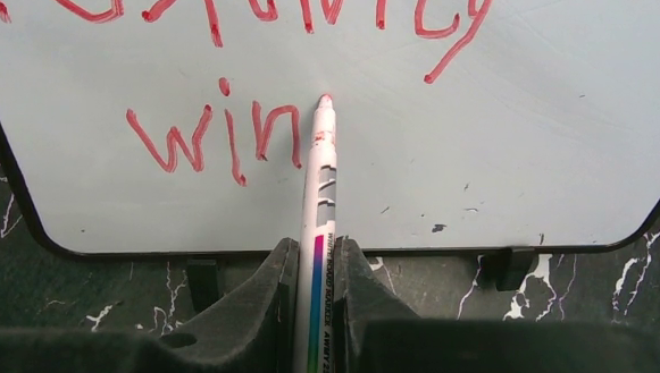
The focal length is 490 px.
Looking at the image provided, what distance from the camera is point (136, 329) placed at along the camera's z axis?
0.25 metres

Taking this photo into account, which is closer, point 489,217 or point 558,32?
point 558,32

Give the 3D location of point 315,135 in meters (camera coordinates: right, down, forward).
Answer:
(-0.005, -0.017, 0.169)

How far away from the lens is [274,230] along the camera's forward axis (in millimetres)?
227

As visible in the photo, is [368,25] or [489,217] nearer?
[368,25]

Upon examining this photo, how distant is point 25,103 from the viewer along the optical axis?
0.17 metres

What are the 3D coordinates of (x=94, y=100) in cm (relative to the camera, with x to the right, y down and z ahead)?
(-8.3, -3.0, 17.6)

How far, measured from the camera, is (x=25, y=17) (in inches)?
6.13

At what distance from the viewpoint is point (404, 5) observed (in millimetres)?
163

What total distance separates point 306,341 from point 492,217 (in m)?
0.15

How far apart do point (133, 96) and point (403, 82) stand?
97 millimetres

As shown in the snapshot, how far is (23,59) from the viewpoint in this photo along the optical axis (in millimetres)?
164

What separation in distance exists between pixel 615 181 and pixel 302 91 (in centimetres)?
15.3

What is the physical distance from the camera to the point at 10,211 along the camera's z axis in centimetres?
24.8

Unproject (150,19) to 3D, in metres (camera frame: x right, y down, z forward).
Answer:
(-0.057, -0.053, 0.159)

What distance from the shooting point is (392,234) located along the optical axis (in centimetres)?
23.6

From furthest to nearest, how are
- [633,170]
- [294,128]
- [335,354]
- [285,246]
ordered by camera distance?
[633,170], [294,128], [285,246], [335,354]

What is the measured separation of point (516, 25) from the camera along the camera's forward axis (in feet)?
0.56

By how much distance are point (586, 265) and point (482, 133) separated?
145mm

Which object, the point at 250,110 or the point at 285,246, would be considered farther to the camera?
the point at 250,110

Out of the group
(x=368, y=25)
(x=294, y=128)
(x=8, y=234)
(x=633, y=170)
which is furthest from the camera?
(x=8, y=234)

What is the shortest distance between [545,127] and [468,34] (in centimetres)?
5.8

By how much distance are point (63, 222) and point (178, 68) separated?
0.09 m
